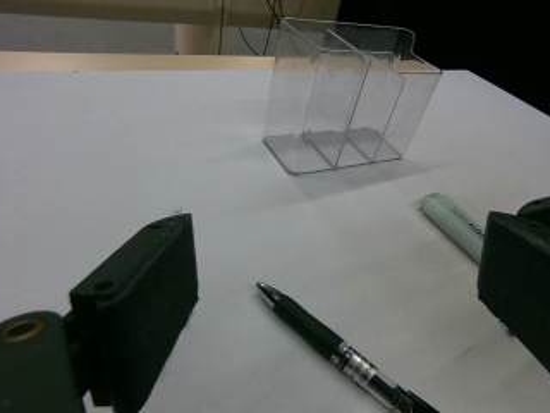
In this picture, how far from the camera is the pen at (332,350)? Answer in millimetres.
179
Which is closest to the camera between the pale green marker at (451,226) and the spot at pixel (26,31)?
pale green marker at (451,226)
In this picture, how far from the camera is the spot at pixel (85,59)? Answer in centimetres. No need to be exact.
44
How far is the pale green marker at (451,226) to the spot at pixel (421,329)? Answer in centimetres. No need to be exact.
9
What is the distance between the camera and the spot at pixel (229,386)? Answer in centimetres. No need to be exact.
17
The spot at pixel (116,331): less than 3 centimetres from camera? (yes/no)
no
